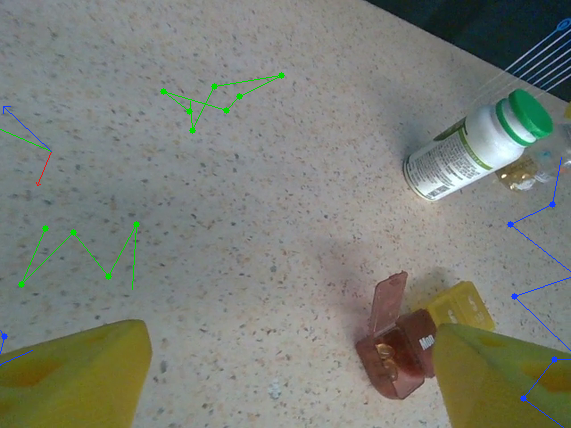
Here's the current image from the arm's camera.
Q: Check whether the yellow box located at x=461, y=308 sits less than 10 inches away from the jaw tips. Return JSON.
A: {"result": true}
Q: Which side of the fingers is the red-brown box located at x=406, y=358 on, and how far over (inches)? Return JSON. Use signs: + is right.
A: {"right_in": 2.9}
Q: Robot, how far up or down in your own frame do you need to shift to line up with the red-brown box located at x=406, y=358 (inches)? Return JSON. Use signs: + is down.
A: {"down_in": 4.3}
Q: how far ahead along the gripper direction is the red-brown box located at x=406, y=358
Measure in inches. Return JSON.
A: {"result_in": 3.5}
